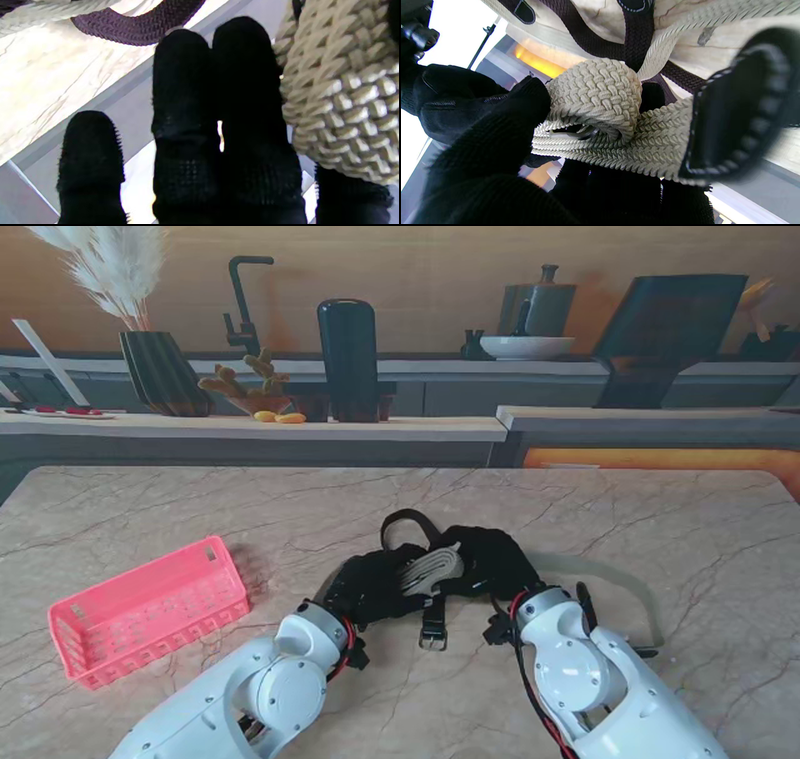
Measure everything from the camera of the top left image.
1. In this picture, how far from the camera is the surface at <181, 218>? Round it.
It's about 10 cm away.
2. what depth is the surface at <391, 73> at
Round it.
8 cm, roughly.
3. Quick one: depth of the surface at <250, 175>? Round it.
Approximately 10 cm.
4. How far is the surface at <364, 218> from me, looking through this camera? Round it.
Close to 10 cm.
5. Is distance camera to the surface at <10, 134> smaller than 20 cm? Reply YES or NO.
NO
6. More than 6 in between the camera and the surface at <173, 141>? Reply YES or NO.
NO
